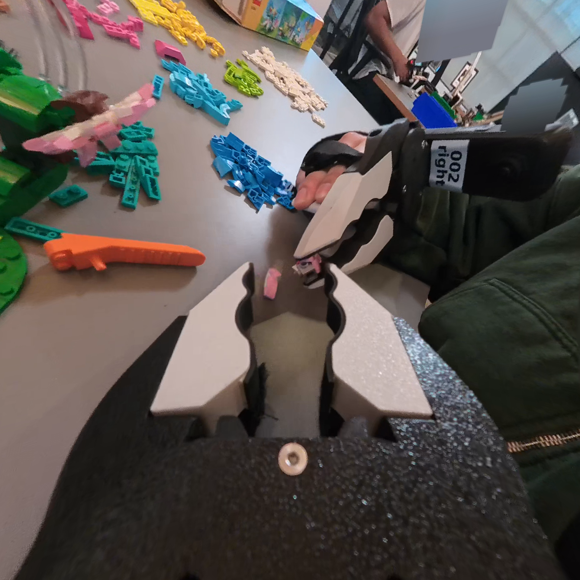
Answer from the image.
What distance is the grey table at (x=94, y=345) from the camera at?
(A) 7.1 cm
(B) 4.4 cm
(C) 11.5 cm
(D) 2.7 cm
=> C
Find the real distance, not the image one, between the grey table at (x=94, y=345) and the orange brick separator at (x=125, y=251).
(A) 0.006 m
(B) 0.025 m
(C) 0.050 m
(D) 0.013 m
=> C
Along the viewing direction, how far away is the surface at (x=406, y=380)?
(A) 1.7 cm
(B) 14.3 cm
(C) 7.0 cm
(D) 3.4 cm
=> C
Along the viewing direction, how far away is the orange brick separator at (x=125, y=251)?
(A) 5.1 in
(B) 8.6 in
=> A
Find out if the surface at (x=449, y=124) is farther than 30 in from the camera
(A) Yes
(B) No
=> A
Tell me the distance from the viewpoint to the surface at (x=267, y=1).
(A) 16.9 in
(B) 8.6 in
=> A
